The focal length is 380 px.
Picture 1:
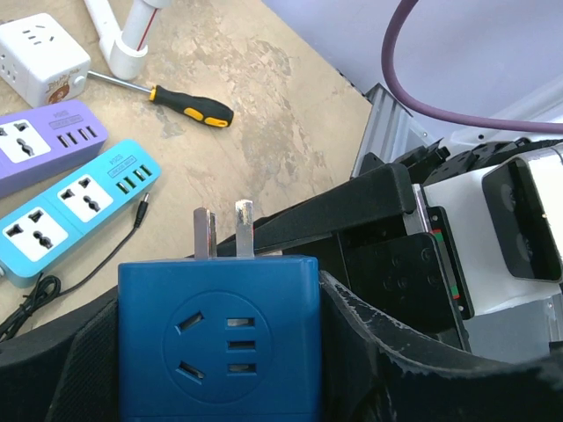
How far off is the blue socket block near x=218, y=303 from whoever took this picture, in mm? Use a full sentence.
From the lens, the blue socket block near x=218, y=303 is about 108 millimetres away.
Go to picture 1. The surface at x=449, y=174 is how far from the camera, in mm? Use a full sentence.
The camera depth at the surface at x=449, y=174 is 285 millimetres.
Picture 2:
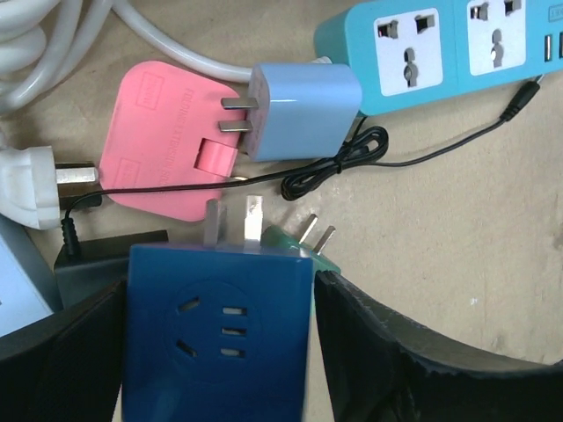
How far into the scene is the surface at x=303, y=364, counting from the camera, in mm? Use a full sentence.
The camera's distance to the surface at x=303, y=364 comes out to 118 millimetres.
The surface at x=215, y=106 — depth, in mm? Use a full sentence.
The photo places the surface at x=215, y=106 at a depth of 167 millimetres.
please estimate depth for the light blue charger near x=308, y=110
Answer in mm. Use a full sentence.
The camera sees the light blue charger near x=308, y=110 at a depth of 157 millimetres.
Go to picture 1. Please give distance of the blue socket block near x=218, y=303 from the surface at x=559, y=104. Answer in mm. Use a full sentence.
The vector from the blue socket block near x=218, y=303 to the surface at x=559, y=104 has a length of 399 millimetres.
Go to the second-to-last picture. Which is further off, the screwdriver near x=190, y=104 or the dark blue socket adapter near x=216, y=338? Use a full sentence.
Of the screwdriver near x=190, y=104 and the dark blue socket adapter near x=216, y=338, the one sitting further away is the screwdriver.
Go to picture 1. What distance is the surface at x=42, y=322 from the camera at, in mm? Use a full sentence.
The camera sees the surface at x=42, y=322 at a depth of 281 millimetres.
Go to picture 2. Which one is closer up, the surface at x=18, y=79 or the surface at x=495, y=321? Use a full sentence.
Between the surface at x=18, y=79 and the surface at x=495, y=321, the lens is nearest to the surface at x=18, y=79.
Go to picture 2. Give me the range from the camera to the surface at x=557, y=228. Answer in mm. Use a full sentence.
The surface at x=557, y=228 appears at a camera distance of 279 millimetres.
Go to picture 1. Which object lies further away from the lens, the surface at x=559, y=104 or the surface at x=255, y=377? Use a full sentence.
Measured from the camera, the farther of the surface at x=559, y=104 and the surface at x=255, y=377 is the surface at x=559, y=104.
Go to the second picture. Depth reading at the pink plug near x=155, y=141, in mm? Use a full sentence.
Looking through the camera, the pink plug near x=155, y=141 is about 161 millimetres away.
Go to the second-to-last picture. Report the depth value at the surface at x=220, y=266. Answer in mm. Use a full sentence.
Looking through the camera, the surface at x=220, y=266 is about 110 millimetres away.
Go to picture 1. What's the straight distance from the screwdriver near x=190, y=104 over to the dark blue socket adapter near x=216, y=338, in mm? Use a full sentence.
The dark blue socket adapter near x=216, y=338 lies at a distance from the screwdriver near x=190, y=104 of about 372 millimetres.
